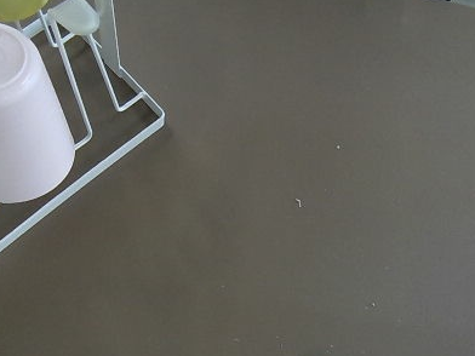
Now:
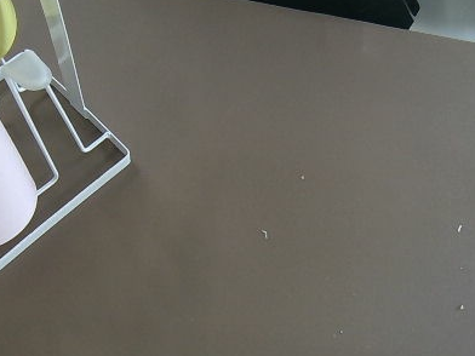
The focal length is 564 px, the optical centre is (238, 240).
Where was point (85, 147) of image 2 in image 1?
[119, 106]
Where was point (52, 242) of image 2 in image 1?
[84, 202]
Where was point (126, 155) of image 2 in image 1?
[160, 116]
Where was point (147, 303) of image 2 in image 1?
[178, 267]
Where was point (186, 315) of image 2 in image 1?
[216, 281]
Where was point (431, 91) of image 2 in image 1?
[472, 65]
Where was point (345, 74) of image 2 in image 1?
[385, 43]
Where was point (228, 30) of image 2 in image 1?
out of view
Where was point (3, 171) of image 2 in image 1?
[45, 118]
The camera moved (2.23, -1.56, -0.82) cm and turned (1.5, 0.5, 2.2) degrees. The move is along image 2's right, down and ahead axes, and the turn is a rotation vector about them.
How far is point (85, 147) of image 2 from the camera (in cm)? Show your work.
In image 1: (119, 106)
Lens distortion: small
Corrected for the turn = (119, 106) rotated by (-1.5, -0.5, -2.2) degrees = (110, 126)
Parallax in x = 110 - 85 = 25 px
Pixels from centre = 110 - 238 = -128 px
Depth = (focal length * move right - pixels from centre * move ahead) / parallax = (564 * 2.23 - (-128) * (-0.82)) / 25 = (1257.72 - 104.96) / 25 = 1152.76 / 25 = 46.1 cm
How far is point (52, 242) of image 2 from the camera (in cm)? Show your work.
In image 1: (84, 202)
Lens distortion: small
Corrected for the turn = (84, 202) rotated by (-1.5, -0.5, -2.2) degrees = (78, 223)
Parallax in x = 78 - 52 = 26 px
Pixels from centre = 78 - 238 = -160 px
Depth = (focal length * move right - pixels from centre * move ahead) / parallax = (564 * 2.23 - (-160) * (-0.82)) / 26 = (1257.72 - 131.2) / 26 = 1126.52 / 26 = 43.3 cm
